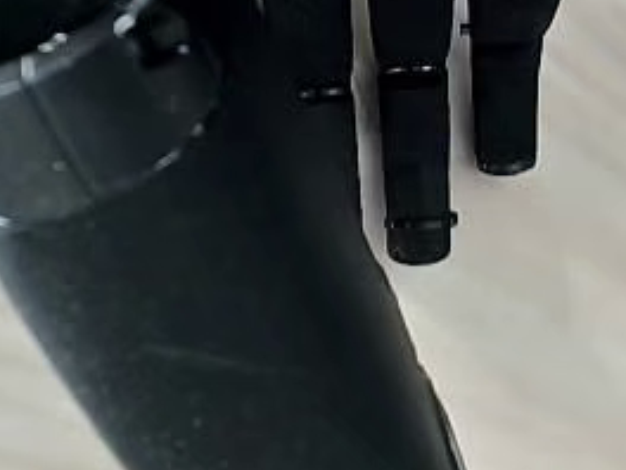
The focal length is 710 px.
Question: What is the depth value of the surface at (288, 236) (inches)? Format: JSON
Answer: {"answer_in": 2.4}

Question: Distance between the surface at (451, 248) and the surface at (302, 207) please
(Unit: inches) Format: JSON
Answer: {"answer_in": 5.0}

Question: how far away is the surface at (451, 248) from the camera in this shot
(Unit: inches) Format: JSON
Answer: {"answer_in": 7.2}

